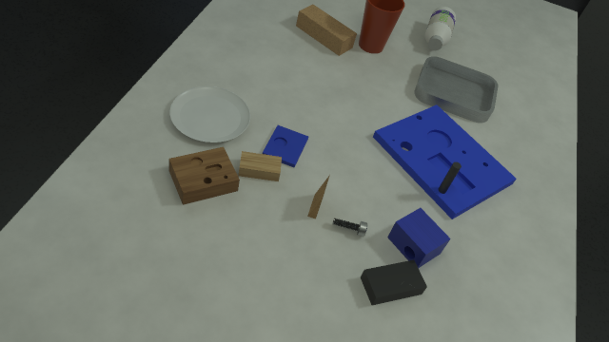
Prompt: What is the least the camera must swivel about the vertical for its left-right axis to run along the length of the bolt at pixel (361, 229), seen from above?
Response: 11 deg.

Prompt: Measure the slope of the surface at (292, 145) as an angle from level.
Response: 1 deg.

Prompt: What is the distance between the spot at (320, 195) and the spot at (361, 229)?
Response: 8.1 centimetres.

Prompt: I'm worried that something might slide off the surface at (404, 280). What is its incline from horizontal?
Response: 0 deg.

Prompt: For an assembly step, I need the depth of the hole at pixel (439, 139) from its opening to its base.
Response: 0.6 centimetres.

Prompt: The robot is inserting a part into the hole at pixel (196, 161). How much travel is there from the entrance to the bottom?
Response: 0.5 centimetres.

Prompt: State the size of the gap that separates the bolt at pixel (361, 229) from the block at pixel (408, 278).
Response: 6.2 centimetres.

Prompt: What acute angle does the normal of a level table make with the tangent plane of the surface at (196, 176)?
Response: 90 deg.

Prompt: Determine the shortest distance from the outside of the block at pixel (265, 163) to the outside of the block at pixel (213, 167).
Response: 1.1 centimetres.

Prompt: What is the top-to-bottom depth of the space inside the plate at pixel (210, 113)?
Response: 0.8 centimetres.

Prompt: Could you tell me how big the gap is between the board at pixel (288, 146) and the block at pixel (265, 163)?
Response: 0.6 centimetres.

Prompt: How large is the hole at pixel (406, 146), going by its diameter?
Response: 2.3 centimetres.

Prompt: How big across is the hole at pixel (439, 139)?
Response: 4.7 centimetres.

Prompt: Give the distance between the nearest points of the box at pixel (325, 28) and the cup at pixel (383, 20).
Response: 1.5 centimetres.

